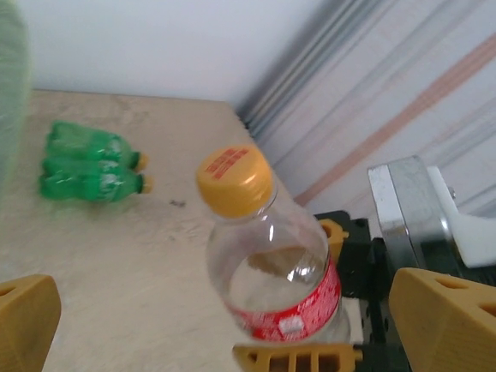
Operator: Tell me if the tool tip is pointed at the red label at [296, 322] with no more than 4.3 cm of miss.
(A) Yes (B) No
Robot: B
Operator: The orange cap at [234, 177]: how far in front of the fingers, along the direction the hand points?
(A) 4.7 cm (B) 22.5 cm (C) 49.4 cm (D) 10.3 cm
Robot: A
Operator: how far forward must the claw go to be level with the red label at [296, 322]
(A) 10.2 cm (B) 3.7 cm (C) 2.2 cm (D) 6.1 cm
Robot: B
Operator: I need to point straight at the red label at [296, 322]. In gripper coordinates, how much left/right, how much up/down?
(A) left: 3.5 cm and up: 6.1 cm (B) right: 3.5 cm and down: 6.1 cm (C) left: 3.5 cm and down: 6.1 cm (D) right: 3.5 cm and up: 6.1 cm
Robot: B
